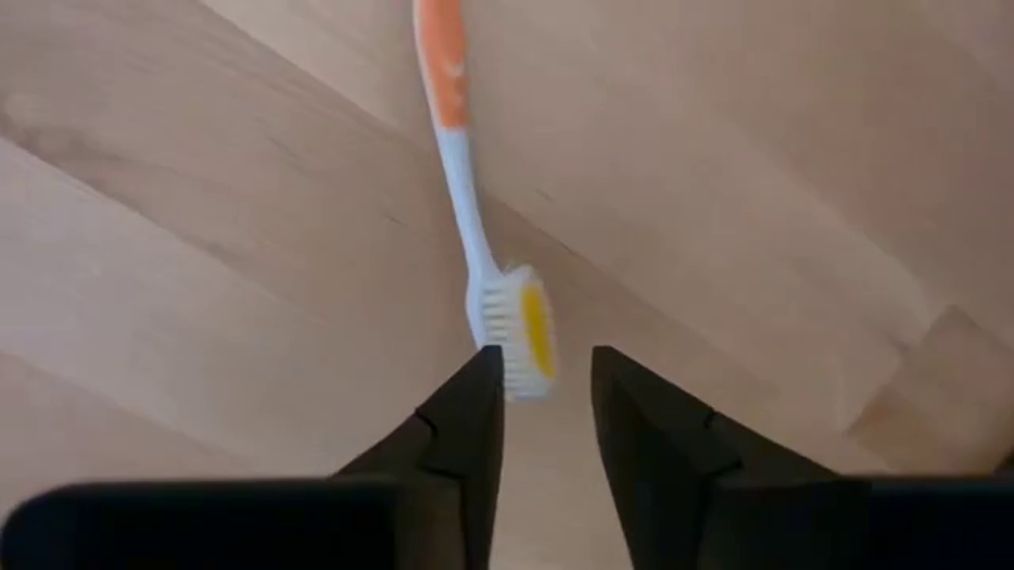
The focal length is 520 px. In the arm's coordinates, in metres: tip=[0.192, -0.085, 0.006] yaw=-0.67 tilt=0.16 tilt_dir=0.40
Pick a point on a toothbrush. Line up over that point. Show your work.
Toothbrush: pixel (509, 314)
Going straight down, the gripper lands at: (545, 348)
Error right in the picture ≈ -0.008 m
Error up in the picture ≈ 0.007 m
Picture right, in the arm's axes = (cos(yaw), sin(yaw)) = (cos(-0.67), sin(-0.67)) = (0.784, -0.621)
Picture up, in the arm's axes = (-sin(yaw), cos(yaw)) = (0.621, 0.784)
Move = error right · picture right + error up · picture up = -0.008 · (0.784, -0.621) + 0.007 · (0.621, 0.784) = (-0.002, 0.010) m
Target = tip + move = (0.192, -0.085) + (-0.002, 0.010) = (0.190, -0.075) m
Length of the move = √((-0.002)² + 0.010²) = 0.010 m
Lined up before moving (within 0.02 m)? 0.010 < 0.02, so yes
